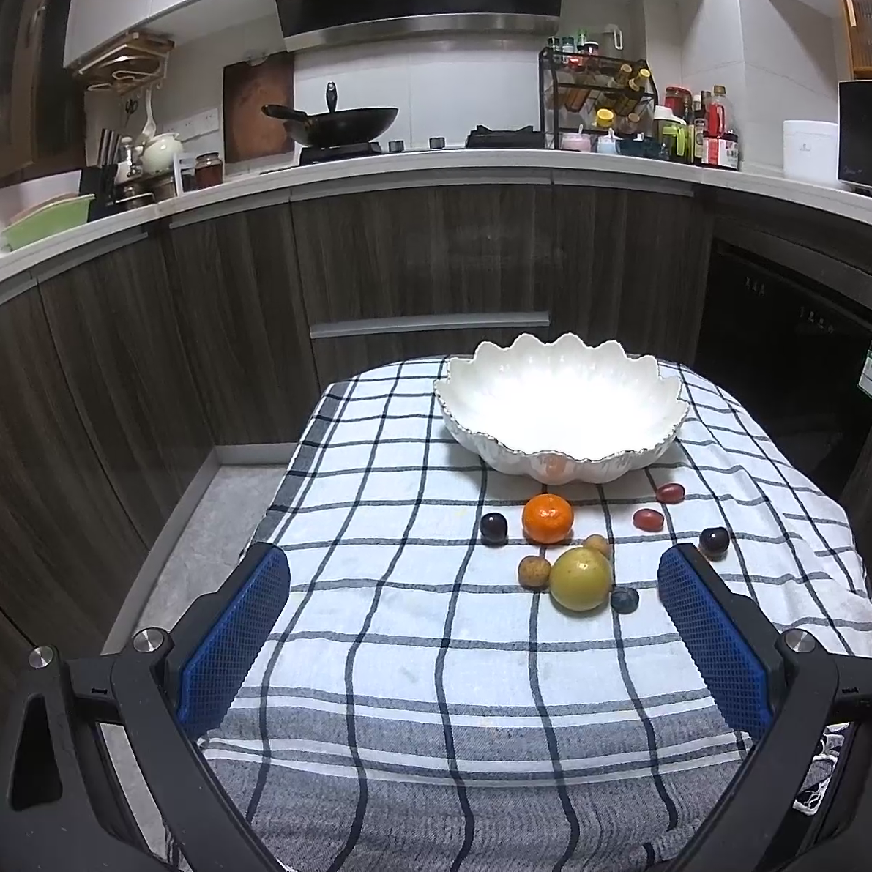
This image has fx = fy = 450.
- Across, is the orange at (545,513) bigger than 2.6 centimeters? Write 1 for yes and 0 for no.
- 1
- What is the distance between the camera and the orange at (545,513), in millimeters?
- 368 millimeters.
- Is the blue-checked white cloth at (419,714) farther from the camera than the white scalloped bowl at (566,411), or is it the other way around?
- The white scalloped bowl.
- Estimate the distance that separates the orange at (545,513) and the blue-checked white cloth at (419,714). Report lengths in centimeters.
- 19 centimeters.
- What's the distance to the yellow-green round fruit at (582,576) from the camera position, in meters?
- 0.30 meters.
